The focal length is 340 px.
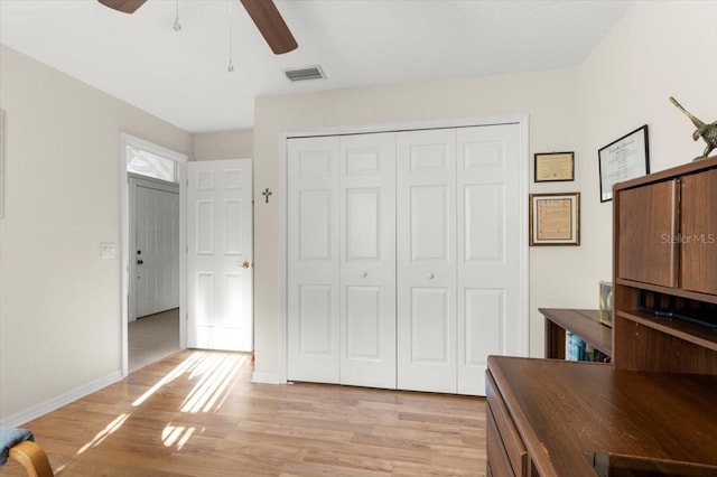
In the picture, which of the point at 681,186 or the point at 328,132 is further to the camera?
the point at 328,132

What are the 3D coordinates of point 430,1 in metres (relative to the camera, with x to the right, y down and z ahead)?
(0.38, -1.26, 1.81)

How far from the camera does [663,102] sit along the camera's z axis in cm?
157

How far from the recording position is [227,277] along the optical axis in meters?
3.74

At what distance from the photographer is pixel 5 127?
2207 millimetres

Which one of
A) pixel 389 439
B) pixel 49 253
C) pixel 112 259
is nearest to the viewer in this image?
pixel 389 439

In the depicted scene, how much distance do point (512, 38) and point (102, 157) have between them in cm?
325

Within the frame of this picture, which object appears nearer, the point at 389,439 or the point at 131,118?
the point at 389,439

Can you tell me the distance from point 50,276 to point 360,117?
2586 mm

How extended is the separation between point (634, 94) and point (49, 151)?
3736 millimetres

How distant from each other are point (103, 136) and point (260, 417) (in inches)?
103

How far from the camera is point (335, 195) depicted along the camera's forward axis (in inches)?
112

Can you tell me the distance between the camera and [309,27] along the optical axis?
202 centimetres

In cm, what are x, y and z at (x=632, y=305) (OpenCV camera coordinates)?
(94, 23, 117)

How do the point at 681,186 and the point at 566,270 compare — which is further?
the point at 566,270

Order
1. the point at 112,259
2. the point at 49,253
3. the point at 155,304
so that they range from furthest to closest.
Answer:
1. the point at 155,304
2. the point at 112,259
3. the point at 49,253

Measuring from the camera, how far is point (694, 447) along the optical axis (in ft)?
2.36

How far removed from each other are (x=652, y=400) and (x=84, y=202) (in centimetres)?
354

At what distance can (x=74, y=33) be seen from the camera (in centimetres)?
208

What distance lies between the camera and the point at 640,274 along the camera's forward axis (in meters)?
1.06

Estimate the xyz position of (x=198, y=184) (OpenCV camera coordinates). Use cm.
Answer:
(-177, -60, 380)

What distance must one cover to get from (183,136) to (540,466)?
4272 mm

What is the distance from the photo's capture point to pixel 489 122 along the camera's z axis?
8.58ft
